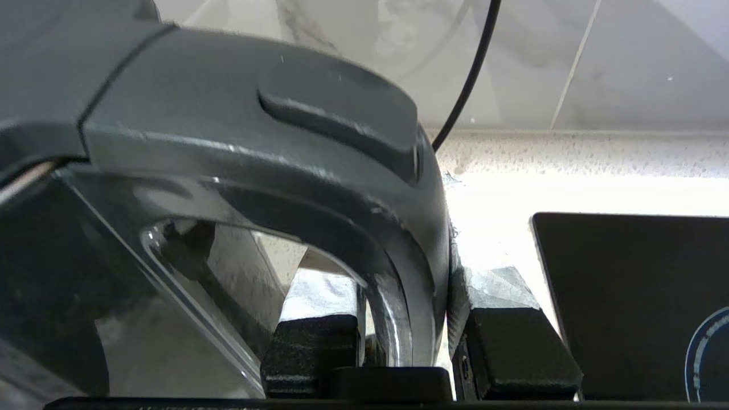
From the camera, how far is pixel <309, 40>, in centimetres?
29.7 centimetres
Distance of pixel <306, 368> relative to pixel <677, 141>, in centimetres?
41.3 centimetres
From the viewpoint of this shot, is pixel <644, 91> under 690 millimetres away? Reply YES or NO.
YES
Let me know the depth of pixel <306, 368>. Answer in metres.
0.071 metres
